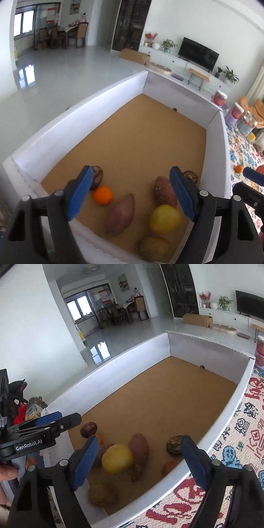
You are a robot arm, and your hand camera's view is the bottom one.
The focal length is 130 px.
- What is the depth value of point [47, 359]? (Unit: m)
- Its depth is about 1.479 meters.
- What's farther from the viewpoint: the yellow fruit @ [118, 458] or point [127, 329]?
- That's point [127, 329].
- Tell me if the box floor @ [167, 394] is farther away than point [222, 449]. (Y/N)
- Y.
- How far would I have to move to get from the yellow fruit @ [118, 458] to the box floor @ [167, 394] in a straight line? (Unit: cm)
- They're about 20.2 centimeters apart.
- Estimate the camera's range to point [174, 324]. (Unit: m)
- The depth is 2.513 meters.
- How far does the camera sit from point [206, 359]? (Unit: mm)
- Close to 310 millimeters.
